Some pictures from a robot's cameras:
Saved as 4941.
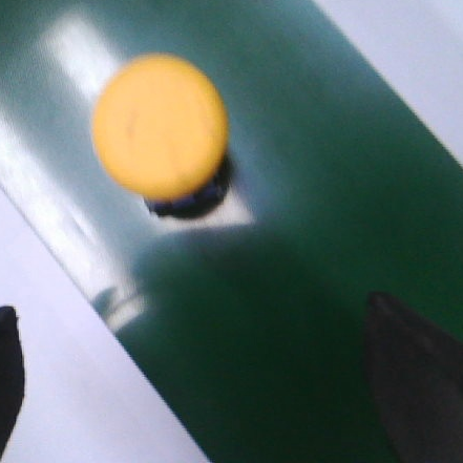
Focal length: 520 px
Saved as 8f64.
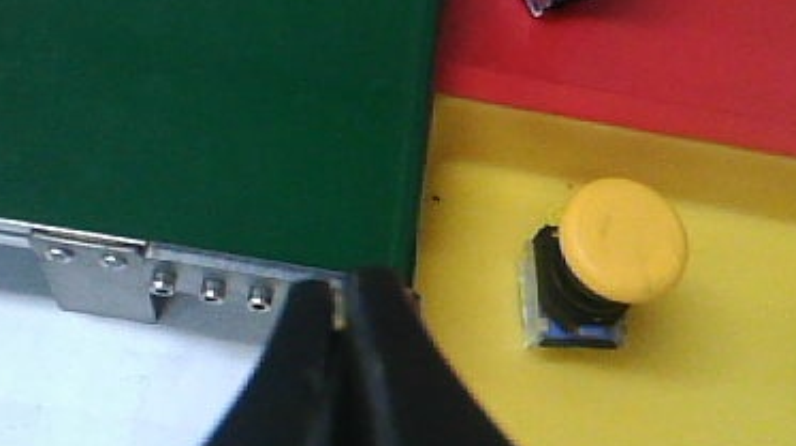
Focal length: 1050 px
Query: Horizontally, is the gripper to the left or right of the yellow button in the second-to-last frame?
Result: right
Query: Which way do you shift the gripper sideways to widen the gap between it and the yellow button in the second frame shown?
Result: left
